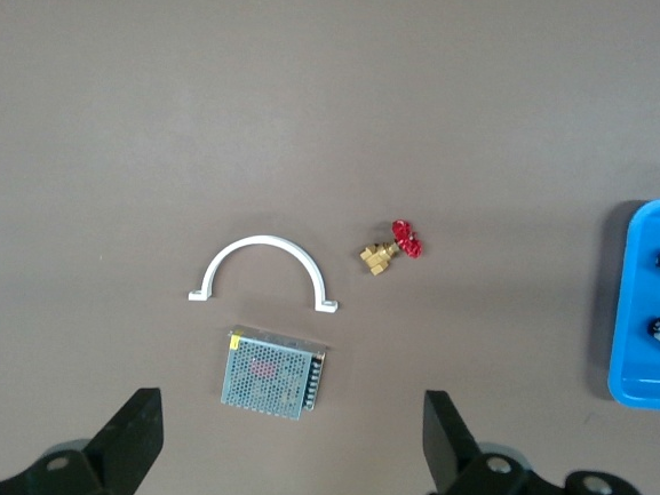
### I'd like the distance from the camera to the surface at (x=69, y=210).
Roughly 604 mm.

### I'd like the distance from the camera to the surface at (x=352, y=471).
Roughly 637 mm.

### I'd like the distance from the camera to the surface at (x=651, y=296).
Roughly 565 mm.

